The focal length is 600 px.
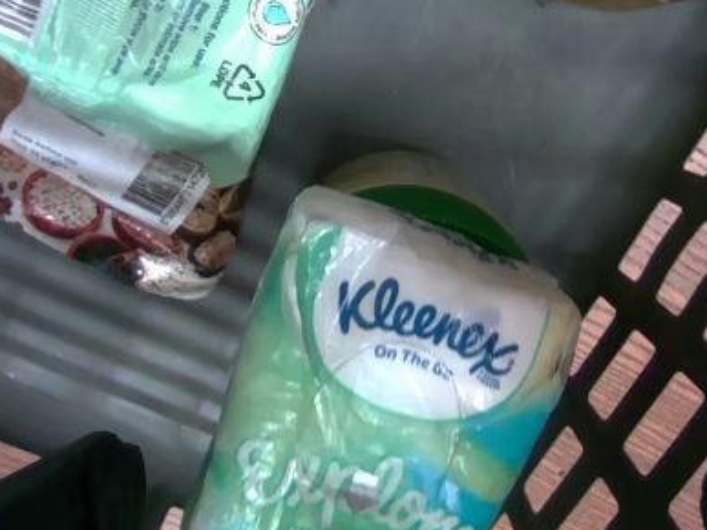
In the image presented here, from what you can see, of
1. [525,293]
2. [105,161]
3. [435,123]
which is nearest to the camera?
[525,293]

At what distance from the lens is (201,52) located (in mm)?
134

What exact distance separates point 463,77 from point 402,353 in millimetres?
123

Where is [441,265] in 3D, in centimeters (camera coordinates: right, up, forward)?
(1.4, 0.0, 9.3)

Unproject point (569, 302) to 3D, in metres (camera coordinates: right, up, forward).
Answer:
(0.037, -0.006, 0.098)

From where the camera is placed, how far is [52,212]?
18.1 centimetres

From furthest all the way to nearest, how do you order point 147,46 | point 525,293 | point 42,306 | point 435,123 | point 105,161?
1. point 42,306
2. point 435,123
3. point 105,161
4. point 147,46
5. point 525,293

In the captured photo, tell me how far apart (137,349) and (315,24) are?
12.9 centimetres

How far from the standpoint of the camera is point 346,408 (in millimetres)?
94

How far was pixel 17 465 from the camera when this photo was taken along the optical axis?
20.9 cm

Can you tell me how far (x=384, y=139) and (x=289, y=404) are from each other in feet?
0.390

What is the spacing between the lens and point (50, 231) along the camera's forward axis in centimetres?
18.2

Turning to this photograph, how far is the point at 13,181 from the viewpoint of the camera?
0.173 m

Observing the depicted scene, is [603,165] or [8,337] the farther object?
[8,337]

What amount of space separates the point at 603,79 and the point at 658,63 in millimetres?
18

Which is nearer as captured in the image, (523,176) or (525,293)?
(525,293)

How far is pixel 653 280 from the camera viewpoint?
16.8 cm

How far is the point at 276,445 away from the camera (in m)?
0.097

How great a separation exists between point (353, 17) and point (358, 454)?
137 mm

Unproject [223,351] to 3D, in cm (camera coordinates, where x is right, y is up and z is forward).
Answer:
(-4.7, -3.2, 22.3)

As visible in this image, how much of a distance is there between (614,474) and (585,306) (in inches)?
2.38

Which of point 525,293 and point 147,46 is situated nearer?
point 525,293

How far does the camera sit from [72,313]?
0.719ft
